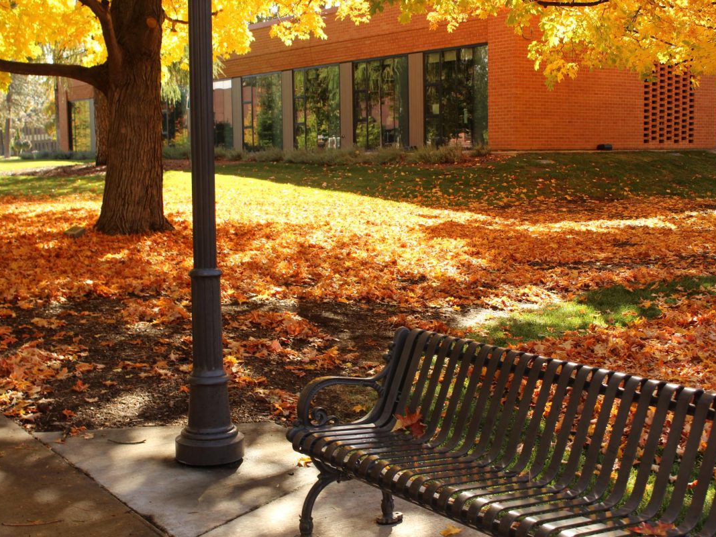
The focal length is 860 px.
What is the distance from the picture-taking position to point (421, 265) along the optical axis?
1188 centimetres

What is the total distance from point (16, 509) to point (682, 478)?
3.02 metres

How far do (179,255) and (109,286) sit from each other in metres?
2.26

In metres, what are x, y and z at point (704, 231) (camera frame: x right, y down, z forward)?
(6.15, -0.66, 15.18)

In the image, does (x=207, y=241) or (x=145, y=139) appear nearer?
(x=207, y=241)

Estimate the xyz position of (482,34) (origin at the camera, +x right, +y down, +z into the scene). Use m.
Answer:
(4.09, -7.70, 28.30)

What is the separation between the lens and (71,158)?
5146cm

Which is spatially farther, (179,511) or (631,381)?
(179,511)

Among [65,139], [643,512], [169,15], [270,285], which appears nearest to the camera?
[643,512]

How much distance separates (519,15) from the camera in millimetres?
12045

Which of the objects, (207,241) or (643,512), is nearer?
(643,512)

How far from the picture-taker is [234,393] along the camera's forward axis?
6162mm

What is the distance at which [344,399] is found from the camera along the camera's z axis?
614 cm

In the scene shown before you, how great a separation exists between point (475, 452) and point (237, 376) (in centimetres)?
299

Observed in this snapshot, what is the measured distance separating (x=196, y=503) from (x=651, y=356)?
377cm

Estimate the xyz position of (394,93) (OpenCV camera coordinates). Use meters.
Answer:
(1.34, -6.44, 31.70)

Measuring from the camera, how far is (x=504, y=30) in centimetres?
2752

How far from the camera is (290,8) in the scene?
58.4 ft

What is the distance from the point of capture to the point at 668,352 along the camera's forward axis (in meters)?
6.61

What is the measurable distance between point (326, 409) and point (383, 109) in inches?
1076

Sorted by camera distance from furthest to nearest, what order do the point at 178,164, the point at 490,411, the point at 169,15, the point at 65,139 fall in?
1. the point at 65,139
2. the point at 178,164
3. the point at 169,15
4. the point at 490,411

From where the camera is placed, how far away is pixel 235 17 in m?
17.6

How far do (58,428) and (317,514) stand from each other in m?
2.09
